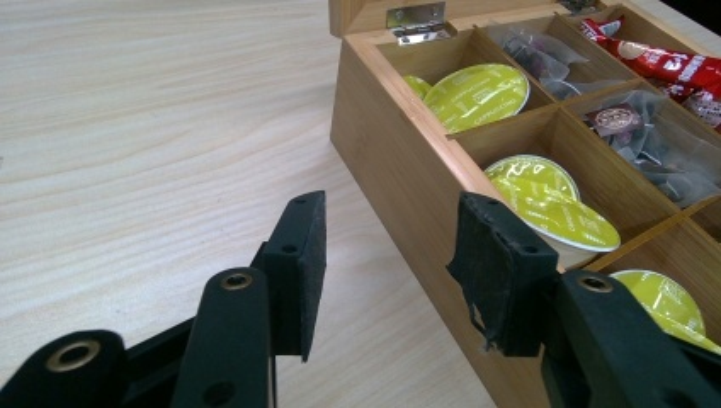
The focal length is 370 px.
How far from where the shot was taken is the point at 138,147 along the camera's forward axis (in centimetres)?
21.8

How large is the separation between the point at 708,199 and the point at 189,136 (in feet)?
0.868

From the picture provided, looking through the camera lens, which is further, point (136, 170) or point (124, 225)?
point (136, 170)

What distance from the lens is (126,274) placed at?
0.570 feet

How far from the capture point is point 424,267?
18.4 cm

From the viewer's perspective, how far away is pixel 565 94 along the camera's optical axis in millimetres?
193

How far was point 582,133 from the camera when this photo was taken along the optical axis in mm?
172

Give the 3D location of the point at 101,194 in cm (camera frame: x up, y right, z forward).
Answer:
(0.5, -13.9, 19.6)

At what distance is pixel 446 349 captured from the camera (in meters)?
0.176

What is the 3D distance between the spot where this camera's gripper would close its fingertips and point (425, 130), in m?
0.058

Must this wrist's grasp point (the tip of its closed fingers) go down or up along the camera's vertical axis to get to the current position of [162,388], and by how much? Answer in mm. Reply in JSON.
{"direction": "down", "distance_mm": 22}

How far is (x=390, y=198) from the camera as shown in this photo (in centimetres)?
19.4

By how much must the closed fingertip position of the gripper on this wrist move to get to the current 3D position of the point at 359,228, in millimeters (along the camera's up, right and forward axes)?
(-6, -10, 94)

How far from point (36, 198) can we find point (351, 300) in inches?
6.72

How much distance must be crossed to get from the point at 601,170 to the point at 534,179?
1.14 inches

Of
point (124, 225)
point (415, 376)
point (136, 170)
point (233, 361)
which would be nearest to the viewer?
point (233, 361)

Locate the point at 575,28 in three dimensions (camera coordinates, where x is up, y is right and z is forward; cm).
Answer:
(11.0, 13.4, 22.8)

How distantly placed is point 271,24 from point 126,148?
16.6 centimetres

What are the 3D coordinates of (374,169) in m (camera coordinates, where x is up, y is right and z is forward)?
(0.019, 0.008, 0.198)

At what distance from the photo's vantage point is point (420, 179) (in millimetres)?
162

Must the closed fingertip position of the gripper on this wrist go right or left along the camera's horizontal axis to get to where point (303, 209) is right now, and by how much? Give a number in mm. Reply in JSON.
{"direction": "left", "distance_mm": 24}

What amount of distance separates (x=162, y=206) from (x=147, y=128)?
62mm

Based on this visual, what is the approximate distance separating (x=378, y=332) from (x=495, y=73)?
0.467 ft

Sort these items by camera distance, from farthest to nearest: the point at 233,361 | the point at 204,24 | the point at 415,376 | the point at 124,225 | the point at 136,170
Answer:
the point at 204,24
the point at 136,170
the point at 124,225
the point at 415,376
the point at 233,361

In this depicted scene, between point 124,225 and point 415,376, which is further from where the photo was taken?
point 124,225

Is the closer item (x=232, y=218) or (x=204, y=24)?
(x=232, y=218)

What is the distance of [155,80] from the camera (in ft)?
0.831
